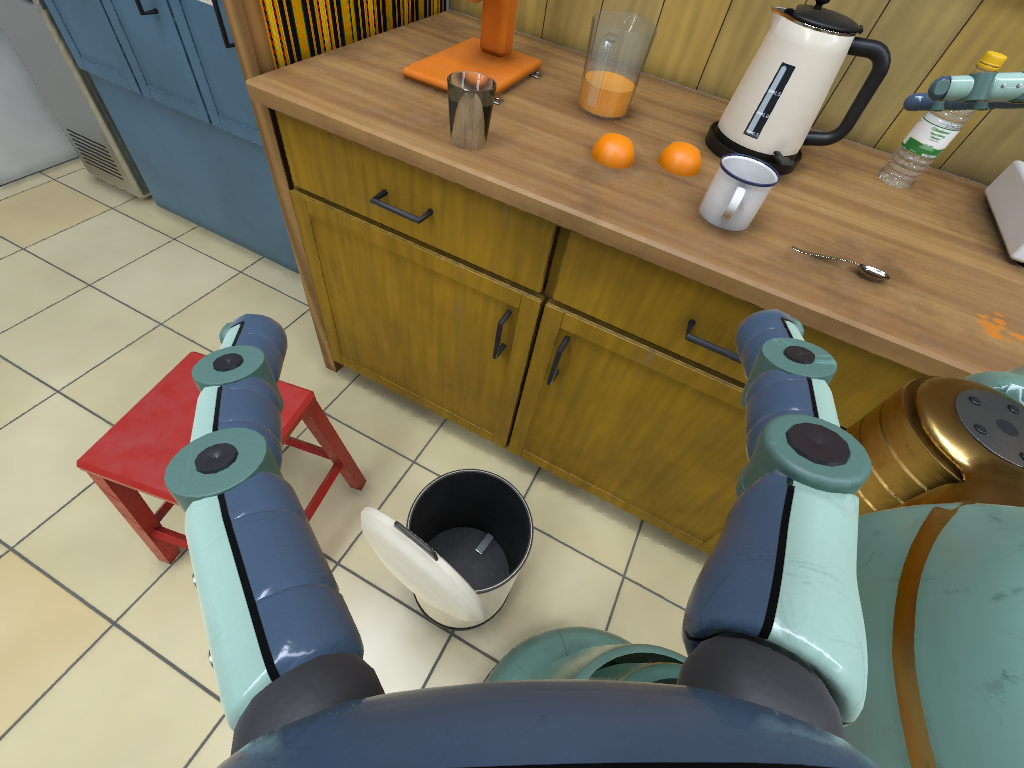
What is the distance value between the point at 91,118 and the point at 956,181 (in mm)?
2578

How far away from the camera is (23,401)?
1297 mm

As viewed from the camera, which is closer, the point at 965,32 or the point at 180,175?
the point at 965,32

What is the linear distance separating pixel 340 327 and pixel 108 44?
3.648ft

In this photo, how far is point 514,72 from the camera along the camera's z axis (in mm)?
944

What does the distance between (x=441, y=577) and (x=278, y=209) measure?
56.45 inches

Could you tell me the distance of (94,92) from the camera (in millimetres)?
1591

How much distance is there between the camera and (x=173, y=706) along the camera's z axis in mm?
940

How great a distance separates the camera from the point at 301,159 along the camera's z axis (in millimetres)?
904

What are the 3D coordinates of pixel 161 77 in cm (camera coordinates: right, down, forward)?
(-102.5, -89.6, 134.9)

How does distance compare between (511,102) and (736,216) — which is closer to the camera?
(736,216)

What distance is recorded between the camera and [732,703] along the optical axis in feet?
0.113

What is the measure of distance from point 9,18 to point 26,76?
1.231 ft

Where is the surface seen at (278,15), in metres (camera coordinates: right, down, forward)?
(-0.415, -0.655, 0.819)

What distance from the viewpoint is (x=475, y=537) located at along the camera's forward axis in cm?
120.8

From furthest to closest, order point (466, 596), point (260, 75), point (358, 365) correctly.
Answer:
point (358, 365), point (260, 75), point (466, 596)

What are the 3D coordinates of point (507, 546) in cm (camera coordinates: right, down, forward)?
(-1.1, 40.4, 114.7)

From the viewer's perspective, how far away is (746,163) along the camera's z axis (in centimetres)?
70.7

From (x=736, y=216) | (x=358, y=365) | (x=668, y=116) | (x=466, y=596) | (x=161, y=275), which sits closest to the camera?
(x=466, y=596)

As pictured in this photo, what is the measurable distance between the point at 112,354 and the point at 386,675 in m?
1.277

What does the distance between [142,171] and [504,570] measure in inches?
78.39

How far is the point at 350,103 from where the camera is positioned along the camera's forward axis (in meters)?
0.804

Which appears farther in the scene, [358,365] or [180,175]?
[180,175]
